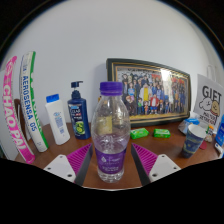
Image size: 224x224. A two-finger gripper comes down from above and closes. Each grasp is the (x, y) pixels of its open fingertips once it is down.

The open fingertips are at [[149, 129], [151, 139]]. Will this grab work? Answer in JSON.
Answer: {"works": false, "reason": "misses"}

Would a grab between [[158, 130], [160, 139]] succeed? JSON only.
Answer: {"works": true}

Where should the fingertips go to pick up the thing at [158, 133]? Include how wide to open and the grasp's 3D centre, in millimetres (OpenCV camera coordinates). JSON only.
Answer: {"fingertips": [[153, 130], [155, 138]], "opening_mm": 63, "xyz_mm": [193, 106, 362]}

